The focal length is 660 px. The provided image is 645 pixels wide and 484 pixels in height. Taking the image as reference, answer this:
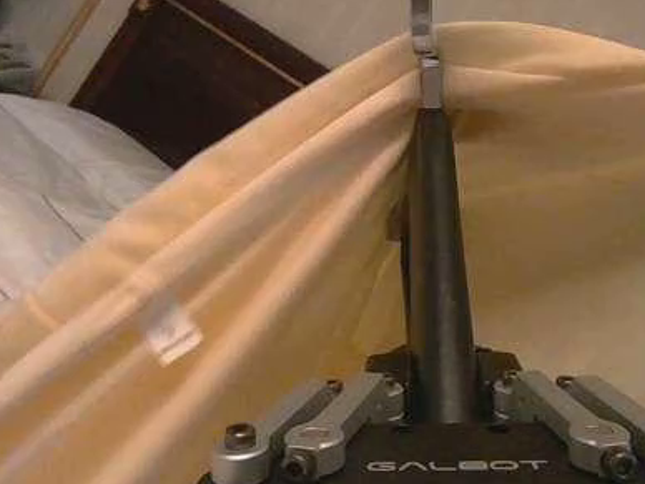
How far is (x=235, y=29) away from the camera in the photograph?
2.096 m

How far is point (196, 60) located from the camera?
2.139m

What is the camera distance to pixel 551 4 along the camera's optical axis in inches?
71.14

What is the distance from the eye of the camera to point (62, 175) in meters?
1.449

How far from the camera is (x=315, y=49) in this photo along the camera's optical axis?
205.7 cm

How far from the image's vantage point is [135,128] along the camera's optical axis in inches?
86.56

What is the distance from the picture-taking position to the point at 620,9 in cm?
173.5

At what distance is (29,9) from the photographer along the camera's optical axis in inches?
97.68

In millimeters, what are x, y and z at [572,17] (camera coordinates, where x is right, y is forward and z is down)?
(714, 1781, -644)

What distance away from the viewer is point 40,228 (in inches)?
41.52
